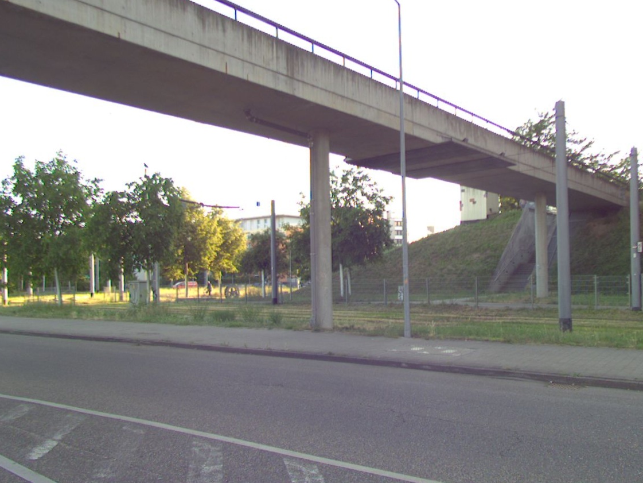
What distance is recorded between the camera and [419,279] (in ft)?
134

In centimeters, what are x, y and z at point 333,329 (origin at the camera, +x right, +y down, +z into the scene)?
(38, 262, 1742)

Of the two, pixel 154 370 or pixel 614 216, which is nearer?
pixel 154 370

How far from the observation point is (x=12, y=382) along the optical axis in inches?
350

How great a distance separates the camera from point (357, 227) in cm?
3326

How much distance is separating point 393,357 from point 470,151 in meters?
11.7

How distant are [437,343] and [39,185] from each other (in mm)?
22694

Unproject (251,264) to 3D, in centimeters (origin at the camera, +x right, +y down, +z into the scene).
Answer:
(-492, 158, 4047)

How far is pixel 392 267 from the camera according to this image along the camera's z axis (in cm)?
4429

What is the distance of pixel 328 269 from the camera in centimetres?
1732

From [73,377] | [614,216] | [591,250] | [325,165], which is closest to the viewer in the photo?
[73,377]

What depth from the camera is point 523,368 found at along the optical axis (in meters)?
9.42

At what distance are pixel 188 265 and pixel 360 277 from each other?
21156 millimetres

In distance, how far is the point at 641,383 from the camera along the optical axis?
8.09 m

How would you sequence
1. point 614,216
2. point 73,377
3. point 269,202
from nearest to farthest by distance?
point 73,377
point 269,202
point 614,216

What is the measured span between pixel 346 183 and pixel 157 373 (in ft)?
84.0

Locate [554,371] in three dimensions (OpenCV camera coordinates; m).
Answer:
(3.79, 2.05, 9.11)

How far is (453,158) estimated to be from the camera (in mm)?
21773

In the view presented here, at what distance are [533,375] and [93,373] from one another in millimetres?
7376

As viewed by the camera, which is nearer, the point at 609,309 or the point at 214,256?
the point at 609,309

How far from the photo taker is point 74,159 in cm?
2979

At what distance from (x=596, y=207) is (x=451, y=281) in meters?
10.7
